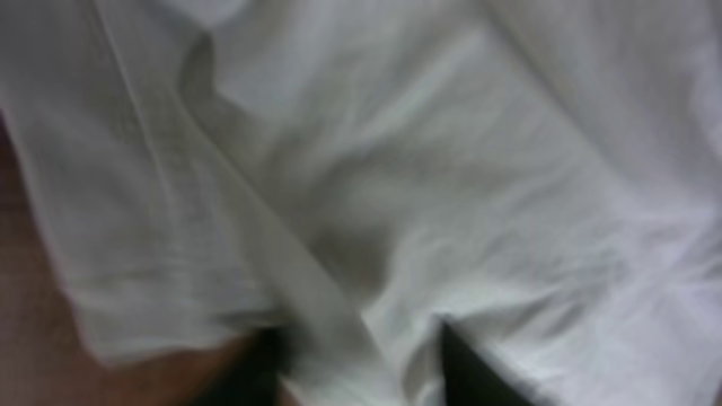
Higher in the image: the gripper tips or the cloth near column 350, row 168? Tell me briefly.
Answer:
In the image, the cloth near column 350, row 168 appears higher than the gripper tips.
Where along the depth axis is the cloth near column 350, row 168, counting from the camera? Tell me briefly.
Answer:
Maybe 4 in.
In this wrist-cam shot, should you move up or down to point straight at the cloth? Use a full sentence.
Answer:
It has to go up to point at the cloth.
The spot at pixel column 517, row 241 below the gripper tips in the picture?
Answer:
No.
